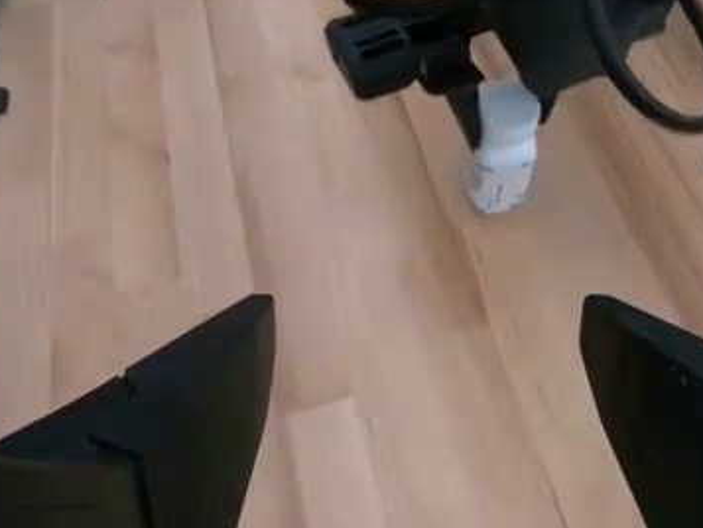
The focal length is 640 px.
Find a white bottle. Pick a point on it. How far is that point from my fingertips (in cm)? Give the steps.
Where the fingertips would meet: at (437, 317), depth ≈ 10.9 cm
White bottle: at (503, 164), depth ≈ 39.2 cm
Forward = object depth − fingertip depth = 39.2 − 10.9 = 28.3 cm
Right of the fingertips ≈ 6.7 cm
Down from the fingertips ≈ -4.6 cm
Distance = √(forward² + right² + down²) = √(28.3² + 6.7² + (-4.6)²) = 29.4 cm
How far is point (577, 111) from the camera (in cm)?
47.9
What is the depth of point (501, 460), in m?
0.36
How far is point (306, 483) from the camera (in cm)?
36.0
